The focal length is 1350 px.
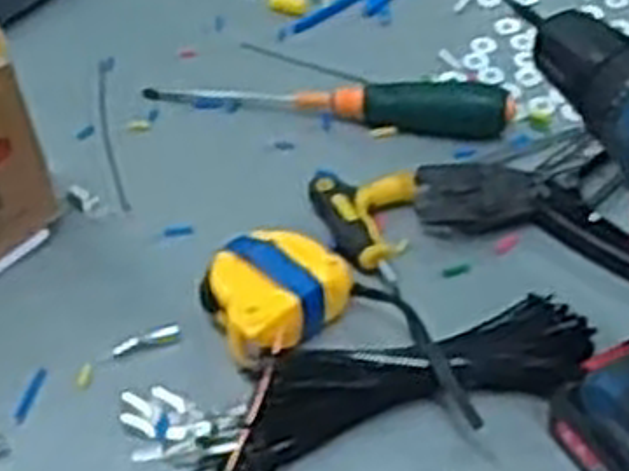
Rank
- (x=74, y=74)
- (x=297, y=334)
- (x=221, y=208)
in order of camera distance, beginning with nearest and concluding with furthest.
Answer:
(x=297, y=334)
(x=221, y=208)
(x=74, y=74)

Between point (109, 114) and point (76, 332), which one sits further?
point (109, 114)

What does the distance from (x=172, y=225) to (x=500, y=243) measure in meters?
0.18

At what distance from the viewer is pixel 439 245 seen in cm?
75.2

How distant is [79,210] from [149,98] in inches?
4.21

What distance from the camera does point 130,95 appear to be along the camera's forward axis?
862 millimetres

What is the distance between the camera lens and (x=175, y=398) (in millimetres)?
678

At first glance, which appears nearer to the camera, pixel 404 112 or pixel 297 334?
pixel 297 334

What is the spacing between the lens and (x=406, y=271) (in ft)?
2.44

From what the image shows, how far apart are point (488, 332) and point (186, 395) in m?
0.15

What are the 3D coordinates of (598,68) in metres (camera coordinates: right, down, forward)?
(0.116, -0.068, 0.542)

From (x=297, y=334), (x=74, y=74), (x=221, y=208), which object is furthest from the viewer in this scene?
(x=74, y=74)

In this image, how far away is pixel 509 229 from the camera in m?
0.75

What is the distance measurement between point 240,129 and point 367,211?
4.75 inches

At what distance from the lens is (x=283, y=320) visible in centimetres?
67.5

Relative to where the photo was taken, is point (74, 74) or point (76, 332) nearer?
point (76, 332)

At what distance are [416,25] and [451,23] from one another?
0.078 ft

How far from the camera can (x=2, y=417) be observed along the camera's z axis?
0.68m

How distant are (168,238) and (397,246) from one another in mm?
128

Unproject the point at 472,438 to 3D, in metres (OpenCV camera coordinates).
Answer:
(0.077, 0.099, 0.655)

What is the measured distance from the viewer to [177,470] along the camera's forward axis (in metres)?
0.65

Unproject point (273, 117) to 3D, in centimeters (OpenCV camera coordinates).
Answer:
(-2.5, -7.3, 83.9)

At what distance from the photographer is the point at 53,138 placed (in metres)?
0.83
